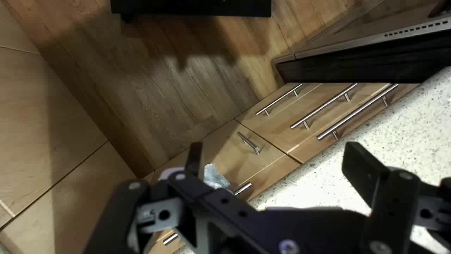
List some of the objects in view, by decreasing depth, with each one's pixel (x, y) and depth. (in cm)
- light wood cabinet: [267, 123]; 84.7 cm
- wooden drawer cabinet: [275, 128]; 76.7 cm
- wooden drawer cabinet: [234, 158]; 74.7 cm
- light wood cabinet: [45, 133]; 70.4 cm
- light wood cabinet: [63, 220]; 56.8 cm
- black oven: [399, 41]; 54.7 cm
- wooden drawer cabinet: [306, 150]; 54.0 cm
- black rectangular object: [414, 59]; 52.8 cm

